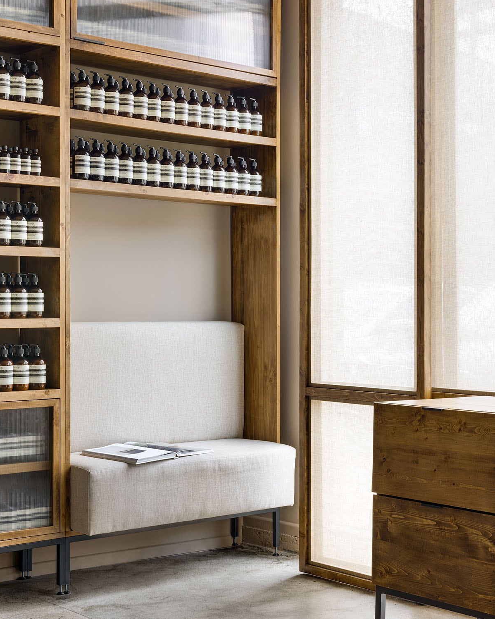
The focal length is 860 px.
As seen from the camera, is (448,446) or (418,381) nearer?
(448,446)

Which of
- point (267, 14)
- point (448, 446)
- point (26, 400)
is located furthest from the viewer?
point (267, 14)

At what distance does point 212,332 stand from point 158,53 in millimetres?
1383

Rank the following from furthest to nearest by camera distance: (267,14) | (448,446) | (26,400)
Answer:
(267,14) > (26,400) > (448,446)

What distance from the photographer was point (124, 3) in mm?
3830

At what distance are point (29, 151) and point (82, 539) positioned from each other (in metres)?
1.66

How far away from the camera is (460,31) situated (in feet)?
11.3

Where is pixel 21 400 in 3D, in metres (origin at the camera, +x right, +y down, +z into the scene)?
(-0.92, 0.37, 3.49)

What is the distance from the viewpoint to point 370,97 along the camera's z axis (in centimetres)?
379

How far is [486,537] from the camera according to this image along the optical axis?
2630mm

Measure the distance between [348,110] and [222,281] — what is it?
1.21m

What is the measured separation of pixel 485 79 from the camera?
132 inches

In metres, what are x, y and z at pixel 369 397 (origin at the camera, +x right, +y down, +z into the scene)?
(0.53, 0.38, 3.70)

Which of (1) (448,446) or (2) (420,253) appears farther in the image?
(2) (420,253)

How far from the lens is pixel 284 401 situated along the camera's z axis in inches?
180

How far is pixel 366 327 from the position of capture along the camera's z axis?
3776 mm

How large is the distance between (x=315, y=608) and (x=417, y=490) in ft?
3.03

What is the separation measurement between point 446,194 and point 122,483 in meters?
1.79

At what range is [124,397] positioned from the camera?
403 cm

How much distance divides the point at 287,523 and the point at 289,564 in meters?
0.33

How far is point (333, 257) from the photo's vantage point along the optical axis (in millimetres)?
3936

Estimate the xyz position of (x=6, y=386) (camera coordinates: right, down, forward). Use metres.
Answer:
(-0.97, 0.31, 3.48)

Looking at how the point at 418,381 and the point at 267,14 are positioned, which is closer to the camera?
the point at 418,381
